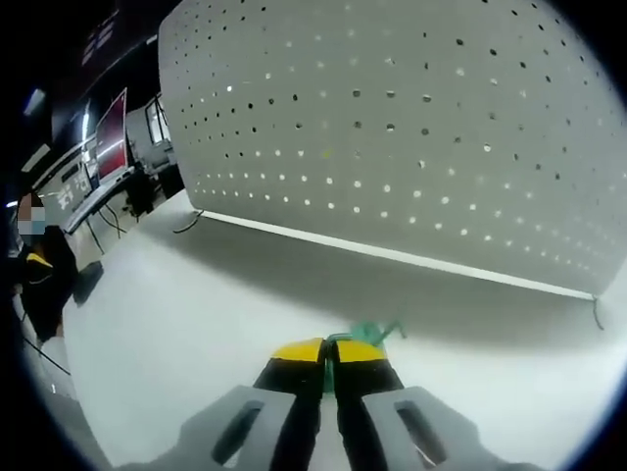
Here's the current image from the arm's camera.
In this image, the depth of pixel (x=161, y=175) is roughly 191.4 centimetres.
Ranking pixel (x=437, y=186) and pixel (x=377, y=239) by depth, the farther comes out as pixel (x=377, y=239).
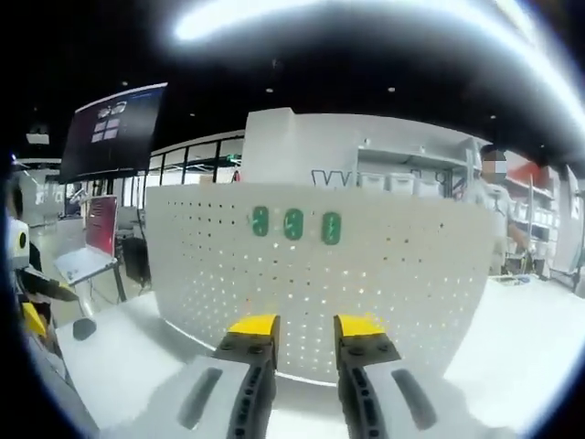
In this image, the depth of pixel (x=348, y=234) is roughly 25.2 centimetres.
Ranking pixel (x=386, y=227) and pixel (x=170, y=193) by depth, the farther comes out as pixel (x=170, y=193).
